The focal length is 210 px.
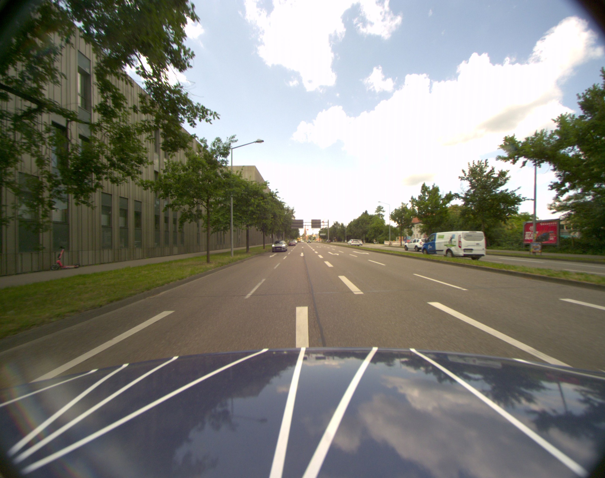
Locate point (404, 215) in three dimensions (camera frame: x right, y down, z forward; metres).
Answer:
(19.89, -5.17, 41.89)

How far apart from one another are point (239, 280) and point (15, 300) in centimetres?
610

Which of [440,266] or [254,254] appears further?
[254,254]

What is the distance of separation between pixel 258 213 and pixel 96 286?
1440cm

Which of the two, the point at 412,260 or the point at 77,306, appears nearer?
the point at 77,306

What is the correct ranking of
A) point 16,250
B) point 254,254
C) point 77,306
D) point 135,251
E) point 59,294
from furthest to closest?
point 254,254
point 135,251
point 16,250
point 59,294
point 77,306

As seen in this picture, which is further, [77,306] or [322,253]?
[322,253]

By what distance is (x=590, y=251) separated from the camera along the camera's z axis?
2001 cm

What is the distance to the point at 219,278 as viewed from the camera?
981 cm

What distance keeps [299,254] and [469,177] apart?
69.5 ft

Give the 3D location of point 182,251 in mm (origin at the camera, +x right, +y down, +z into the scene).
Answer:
(-12837, 1060, 22460)

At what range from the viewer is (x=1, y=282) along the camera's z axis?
861 centimetres

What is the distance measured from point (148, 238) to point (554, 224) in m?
40.4

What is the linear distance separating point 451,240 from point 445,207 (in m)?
19.0

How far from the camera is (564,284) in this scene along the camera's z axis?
6.14 m

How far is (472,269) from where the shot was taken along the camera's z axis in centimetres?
941

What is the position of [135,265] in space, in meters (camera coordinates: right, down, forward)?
(-10.72, 1.57, 13.54)

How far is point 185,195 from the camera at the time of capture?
46.1 ft

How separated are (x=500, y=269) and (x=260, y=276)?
10.0 m

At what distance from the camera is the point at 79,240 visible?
12096 millimetres

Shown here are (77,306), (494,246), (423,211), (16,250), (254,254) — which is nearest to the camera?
(77,306)

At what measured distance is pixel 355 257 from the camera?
1713 centimetres

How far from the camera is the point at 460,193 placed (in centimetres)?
2463
